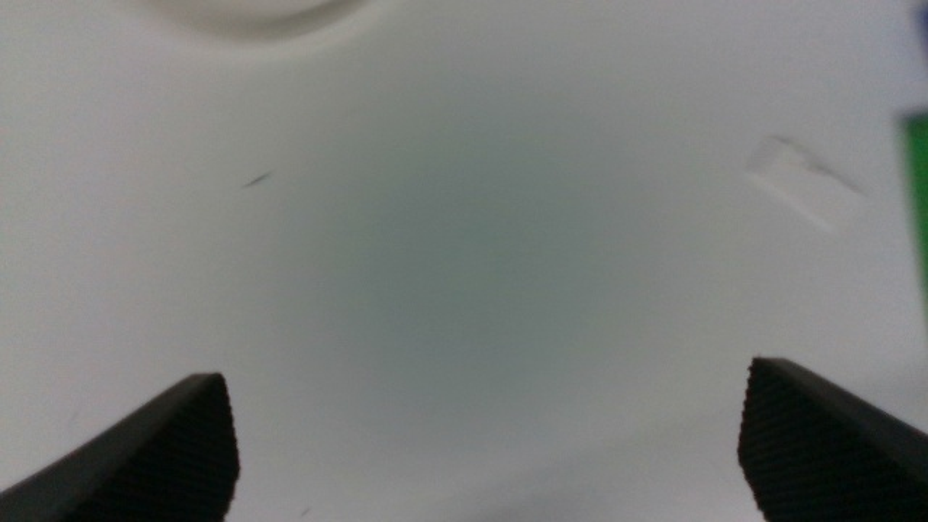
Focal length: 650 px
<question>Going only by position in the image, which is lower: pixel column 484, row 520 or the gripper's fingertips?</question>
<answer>Pixel column 484, row 520 is lower in the image.</answer>
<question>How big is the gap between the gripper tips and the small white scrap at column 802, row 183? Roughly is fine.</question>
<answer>The gap is 0.26 meters.</answer>
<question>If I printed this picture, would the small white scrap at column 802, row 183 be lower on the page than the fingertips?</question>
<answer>No.</answer>
